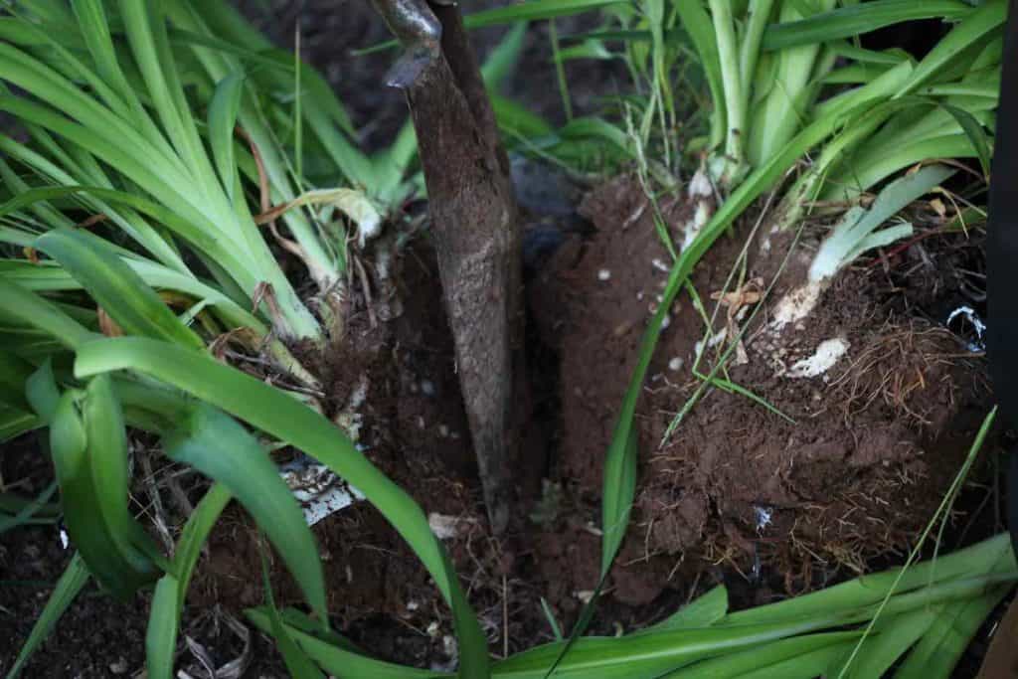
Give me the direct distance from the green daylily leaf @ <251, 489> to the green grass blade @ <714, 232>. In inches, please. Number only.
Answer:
10.9
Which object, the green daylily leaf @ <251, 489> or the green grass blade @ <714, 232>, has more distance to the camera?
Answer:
green grass blade
